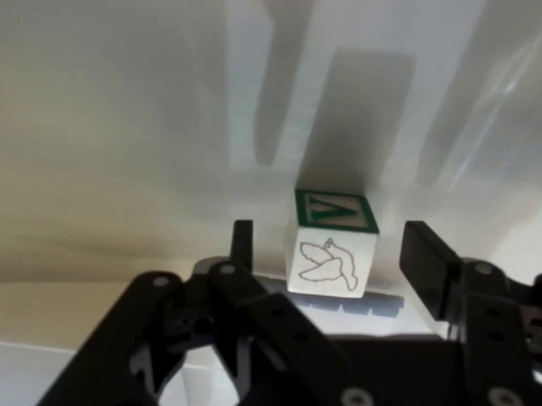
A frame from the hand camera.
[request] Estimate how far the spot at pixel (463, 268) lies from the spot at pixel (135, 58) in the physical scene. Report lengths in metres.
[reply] Close to 0.13 m.
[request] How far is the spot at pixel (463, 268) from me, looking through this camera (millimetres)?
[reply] That's 129 mm.
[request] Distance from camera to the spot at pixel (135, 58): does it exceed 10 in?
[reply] no
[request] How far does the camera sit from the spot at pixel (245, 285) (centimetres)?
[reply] Maybe 12 cm.
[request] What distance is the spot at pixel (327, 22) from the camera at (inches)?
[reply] Around 6 in.
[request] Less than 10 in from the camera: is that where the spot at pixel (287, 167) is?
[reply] yes
